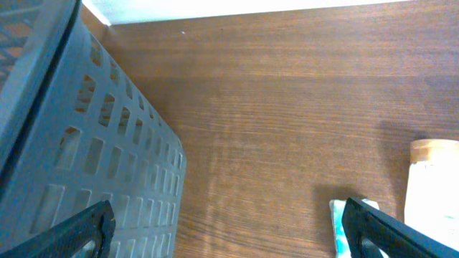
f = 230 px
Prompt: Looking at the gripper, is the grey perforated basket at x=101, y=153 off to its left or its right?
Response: Left

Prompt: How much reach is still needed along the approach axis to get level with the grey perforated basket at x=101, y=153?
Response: ~7.1 cm

